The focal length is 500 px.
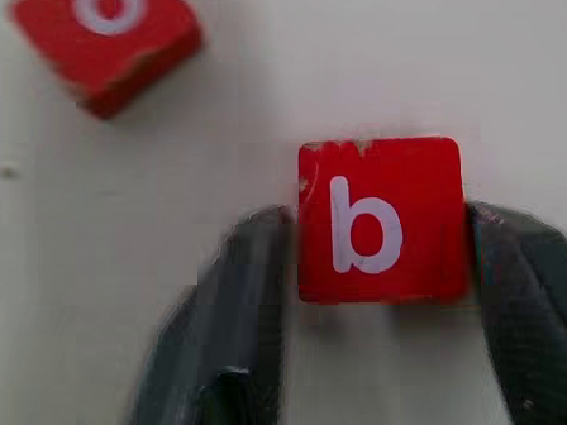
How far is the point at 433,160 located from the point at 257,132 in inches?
1.58

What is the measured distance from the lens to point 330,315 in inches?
4.26

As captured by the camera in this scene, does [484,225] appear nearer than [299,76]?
Yes

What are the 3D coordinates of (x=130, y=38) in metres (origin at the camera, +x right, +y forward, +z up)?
(-0.031, 0.103, 0.036)

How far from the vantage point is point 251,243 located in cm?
8.2

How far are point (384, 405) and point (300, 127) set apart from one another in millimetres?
63

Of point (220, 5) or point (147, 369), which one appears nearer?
point (147, 369)

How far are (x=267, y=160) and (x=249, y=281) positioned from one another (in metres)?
0.046

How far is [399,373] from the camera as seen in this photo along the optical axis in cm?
10.4

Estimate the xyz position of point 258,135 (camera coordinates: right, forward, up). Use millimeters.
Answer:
(-5, 115, 18)

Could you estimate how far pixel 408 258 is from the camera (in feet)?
0.308

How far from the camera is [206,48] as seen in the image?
4.61 inches

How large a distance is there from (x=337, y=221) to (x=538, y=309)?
41 millimetres

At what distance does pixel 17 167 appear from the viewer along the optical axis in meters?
0.115

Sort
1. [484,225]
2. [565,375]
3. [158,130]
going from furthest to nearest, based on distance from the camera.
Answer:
[158,130], [484,225], [565,375]

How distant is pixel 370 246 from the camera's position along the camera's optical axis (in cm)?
9.5

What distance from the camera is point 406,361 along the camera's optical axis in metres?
0.105

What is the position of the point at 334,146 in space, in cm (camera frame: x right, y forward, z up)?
(1.1, 10.3, 1.4)

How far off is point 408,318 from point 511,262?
0.120 feet

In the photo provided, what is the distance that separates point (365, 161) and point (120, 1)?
6.0cm

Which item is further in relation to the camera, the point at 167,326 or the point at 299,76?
the point at 299,76

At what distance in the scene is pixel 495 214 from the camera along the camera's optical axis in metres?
0.087

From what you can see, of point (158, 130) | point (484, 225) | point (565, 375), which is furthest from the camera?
point (158, 130)
